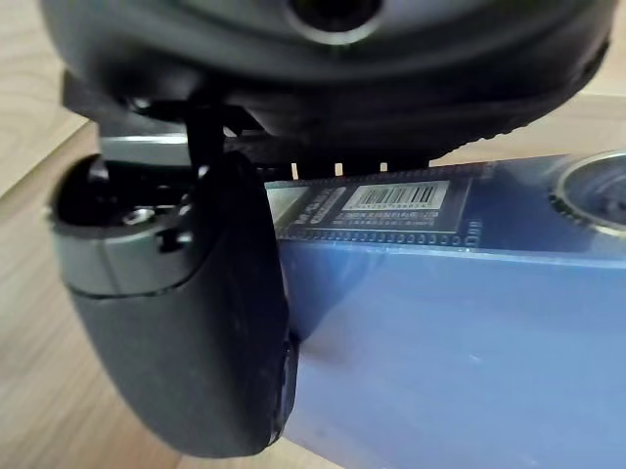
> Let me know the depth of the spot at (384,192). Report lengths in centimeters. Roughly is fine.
9 cm.
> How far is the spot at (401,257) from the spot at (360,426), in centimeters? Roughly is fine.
9 cm.
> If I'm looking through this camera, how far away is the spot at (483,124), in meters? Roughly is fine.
0.06 m.
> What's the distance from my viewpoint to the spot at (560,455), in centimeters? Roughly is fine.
9 cm.
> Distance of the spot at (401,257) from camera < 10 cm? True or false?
True.
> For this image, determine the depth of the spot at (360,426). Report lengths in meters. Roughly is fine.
0.12 m.
